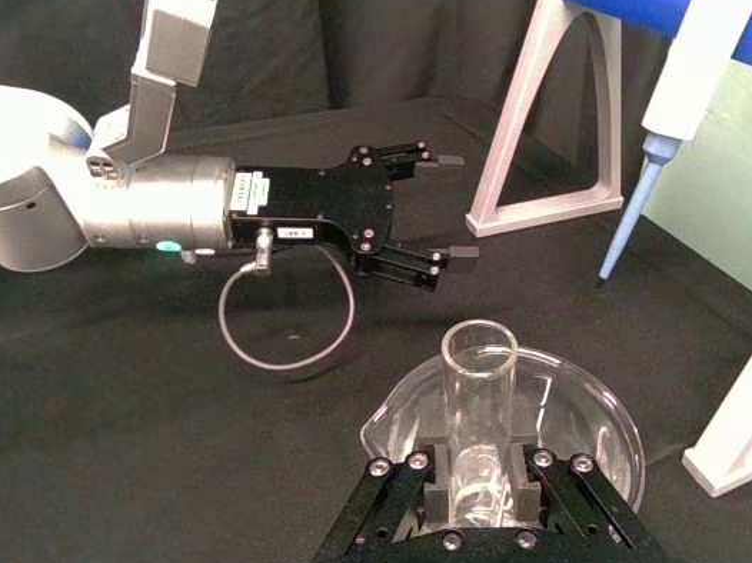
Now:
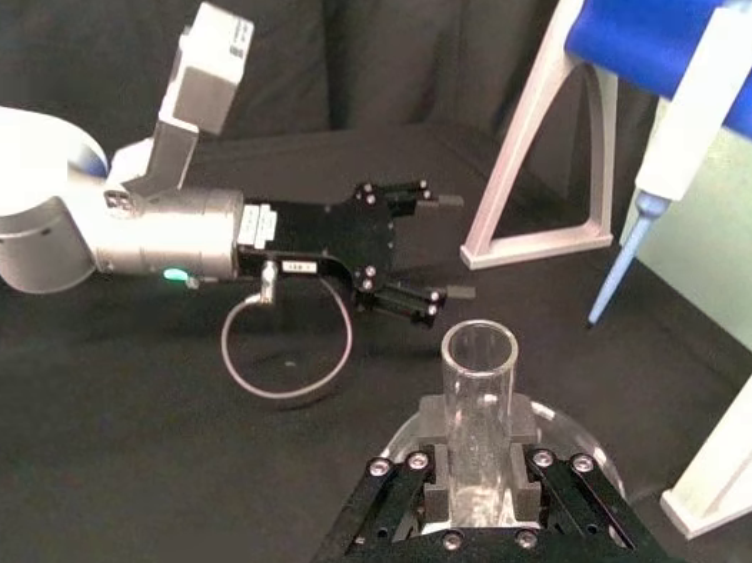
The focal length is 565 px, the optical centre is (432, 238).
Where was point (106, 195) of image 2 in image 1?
[89, 162]
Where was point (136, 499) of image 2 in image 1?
[139, 476]
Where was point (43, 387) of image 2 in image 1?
[44, 370]
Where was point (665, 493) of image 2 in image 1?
[687, 451]
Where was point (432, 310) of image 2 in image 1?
[434, 271]
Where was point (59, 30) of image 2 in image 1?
[49, 17]
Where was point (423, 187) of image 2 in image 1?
[422, 148]
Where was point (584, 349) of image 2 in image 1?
[596, 309]
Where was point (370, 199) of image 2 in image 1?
[367, 161]
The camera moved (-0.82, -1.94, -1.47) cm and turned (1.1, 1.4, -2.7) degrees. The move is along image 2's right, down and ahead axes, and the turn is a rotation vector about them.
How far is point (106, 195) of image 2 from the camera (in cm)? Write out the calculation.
Same point in image 1: (89, 162)
Lens distortion: small
Without the rotation = (89, 162) rotated by (-1.1, -1.4, 2.7) degrees = (75, 155)
Disparity in y = 155 - 195 = -40 px
Pixels from centre = 155 - 238 = -83 px
Depth = (focal length · move down - pixels from centre · move ahead) / disparity = (565 · (-1.94) - (-83) · (-1.47)) / (-40) = (-1096.1 - 122.01) / (-40) = -1218.11 / (-40) = 30.5 cm
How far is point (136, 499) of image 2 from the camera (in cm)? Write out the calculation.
Same point in image 1: (139, 476)
Lens distortion: small
Without the rotation = (139, 476) rotated by (-1.1, -1.4, 2.7) degrees = (107, 477)
Disparity in x = 107 - 136 = -29 px
Pixels from centre = 107 - 432 = -325 px
Depth = (focal length · move right - pixels from centre · move ahead) / disparity = (565 · (-0.82) - (-325) · (-1.47)) / (-29) = (-463.3 - 477.75) / (-29) = -941.05 / (-29) = 32.4 cm
